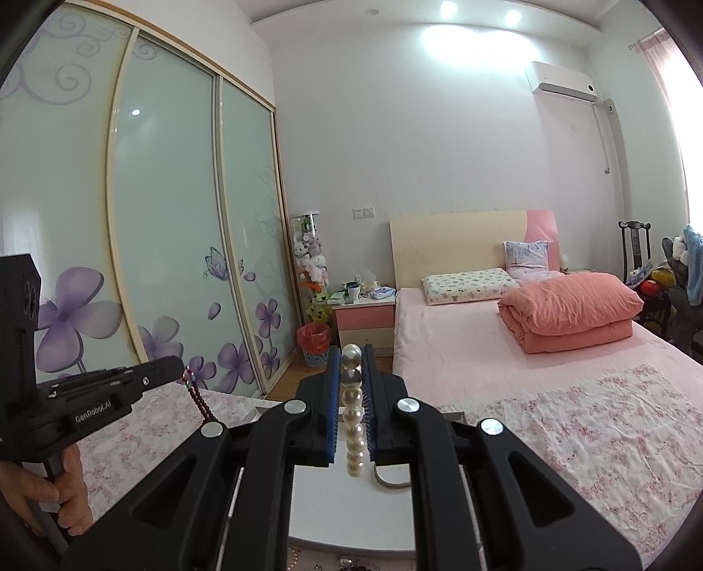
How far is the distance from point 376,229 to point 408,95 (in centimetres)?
125.5

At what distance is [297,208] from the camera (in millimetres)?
2287

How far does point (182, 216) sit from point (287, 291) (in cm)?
121.8

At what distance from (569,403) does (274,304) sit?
1952mm

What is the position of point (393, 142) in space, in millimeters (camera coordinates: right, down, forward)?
(355, -1186, 2018)

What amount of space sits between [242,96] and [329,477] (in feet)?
7.441

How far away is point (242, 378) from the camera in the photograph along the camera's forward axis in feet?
4.996

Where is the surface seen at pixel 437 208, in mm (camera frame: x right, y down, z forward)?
(702, -622, 2077)

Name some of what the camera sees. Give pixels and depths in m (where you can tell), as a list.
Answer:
- tray [342, 514]: 0.221 m
- red bead strand [200, 402]
- silver cuff bangle [391, 481]
- white pearl bracelet [353, 417]

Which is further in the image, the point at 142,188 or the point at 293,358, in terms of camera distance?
the point at 293,358

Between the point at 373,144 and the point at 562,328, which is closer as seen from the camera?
the point at 562,328

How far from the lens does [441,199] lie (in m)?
2.053

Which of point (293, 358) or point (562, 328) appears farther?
point (293, 358)

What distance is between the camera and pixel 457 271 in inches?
81.10

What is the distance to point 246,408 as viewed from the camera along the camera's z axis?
0.444 m

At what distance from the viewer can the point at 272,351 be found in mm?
1894

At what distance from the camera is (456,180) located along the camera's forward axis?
6.539 ft

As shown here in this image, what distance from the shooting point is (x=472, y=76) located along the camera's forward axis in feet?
5.650
